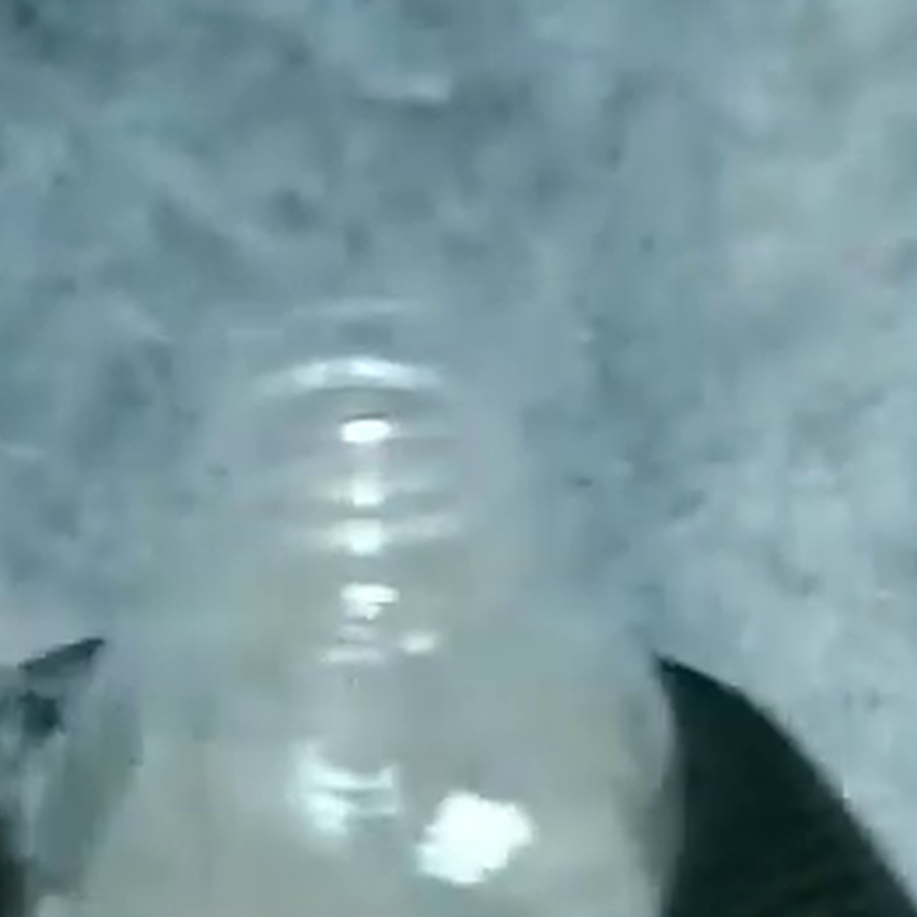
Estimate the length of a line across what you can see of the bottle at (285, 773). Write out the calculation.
Actual size ≈ 4.2 cm
Endpoints: (57, 773), (666, 773)
Apparent size = 666 − 57 = 609 px
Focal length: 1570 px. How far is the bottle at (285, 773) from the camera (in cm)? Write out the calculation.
Distance = focal length × actual size ÷ apparent size = 1570 × 4.2 ÷ 609 = 10.8 cm
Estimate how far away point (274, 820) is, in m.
0.112
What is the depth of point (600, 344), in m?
0.113
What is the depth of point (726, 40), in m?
0.103
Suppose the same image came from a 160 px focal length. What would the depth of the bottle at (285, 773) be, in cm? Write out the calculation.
Distance = focal length × actual size ÷ apparent size = 160 × 4.2 ÷ 609 = 1.1 cm
